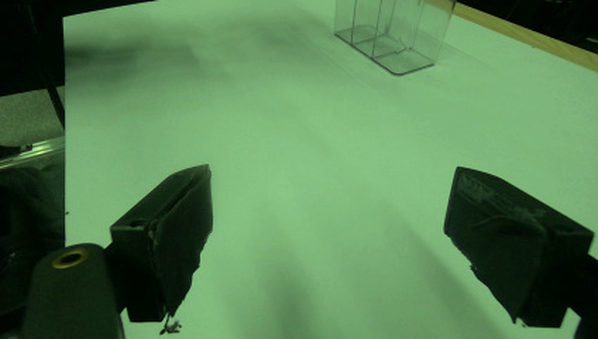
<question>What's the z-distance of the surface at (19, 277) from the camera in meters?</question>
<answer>0.193 meters</answer>
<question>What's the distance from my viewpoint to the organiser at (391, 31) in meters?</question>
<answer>0.307 meters</answer>
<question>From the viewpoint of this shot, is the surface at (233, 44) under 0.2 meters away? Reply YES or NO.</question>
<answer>NO</answer>
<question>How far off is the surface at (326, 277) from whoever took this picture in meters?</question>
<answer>0.175 meters</answer>
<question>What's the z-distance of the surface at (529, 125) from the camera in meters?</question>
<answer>0.265 meters</answer>
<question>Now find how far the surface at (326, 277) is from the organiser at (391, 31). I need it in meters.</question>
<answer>0.252 meters</answer>
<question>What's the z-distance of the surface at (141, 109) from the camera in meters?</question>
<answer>0.290 meters</answer>
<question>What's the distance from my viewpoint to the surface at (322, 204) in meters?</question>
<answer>0.212 meters</answer>
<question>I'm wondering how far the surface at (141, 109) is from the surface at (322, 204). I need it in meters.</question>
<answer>0.200 meters</answer>
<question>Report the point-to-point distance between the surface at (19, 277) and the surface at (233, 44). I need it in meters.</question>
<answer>0.309 meters</answer>
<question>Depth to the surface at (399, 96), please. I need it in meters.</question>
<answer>0.298 meters</answer>
